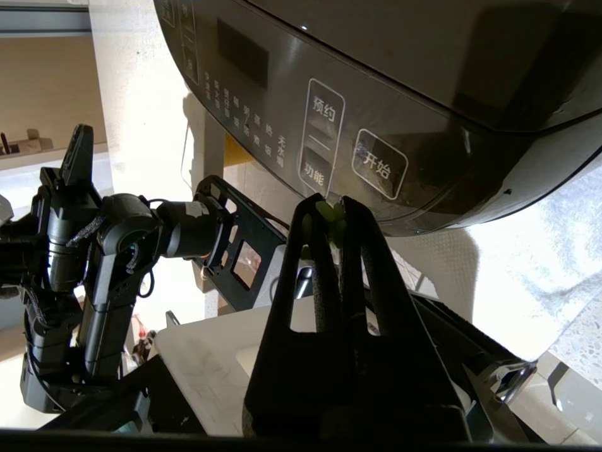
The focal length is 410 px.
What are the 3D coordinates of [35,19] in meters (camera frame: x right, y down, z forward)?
(-0.623, -0.484, 0.938)

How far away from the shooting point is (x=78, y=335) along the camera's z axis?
58.6 centimetres

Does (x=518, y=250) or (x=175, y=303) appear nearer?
(x=518, y=250)

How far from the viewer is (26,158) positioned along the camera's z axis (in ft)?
7.841

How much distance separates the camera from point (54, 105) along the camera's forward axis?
7.672 feet

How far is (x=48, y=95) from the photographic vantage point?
2.294m

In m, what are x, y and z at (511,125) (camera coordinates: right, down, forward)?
(0.049, -0.023, 0.096)

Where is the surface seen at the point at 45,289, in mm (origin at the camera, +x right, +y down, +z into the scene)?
(-318, 78, 499)

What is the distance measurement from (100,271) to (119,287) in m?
0.042

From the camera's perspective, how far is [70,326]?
0.547 m

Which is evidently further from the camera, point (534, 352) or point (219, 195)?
point (219, 195)

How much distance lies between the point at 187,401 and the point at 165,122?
62.7 cm

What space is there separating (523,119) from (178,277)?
3.183 ft

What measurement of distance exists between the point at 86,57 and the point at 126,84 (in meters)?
1.721

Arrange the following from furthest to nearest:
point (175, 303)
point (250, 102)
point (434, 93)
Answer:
1. point (175, 303)
2. point (250, 102)
3. point (434, 93)

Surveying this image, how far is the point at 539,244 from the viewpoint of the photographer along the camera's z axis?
28.5cm

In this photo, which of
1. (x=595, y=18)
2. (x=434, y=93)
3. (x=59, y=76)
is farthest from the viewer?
(x=59, y=76)

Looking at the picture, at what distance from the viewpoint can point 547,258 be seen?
28.4cm

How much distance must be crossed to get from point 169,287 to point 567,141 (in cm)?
103.9

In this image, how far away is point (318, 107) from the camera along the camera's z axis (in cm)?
14.2

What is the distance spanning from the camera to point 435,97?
105mm

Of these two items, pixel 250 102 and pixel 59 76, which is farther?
pixel 59 76

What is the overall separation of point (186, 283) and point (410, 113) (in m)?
0.911
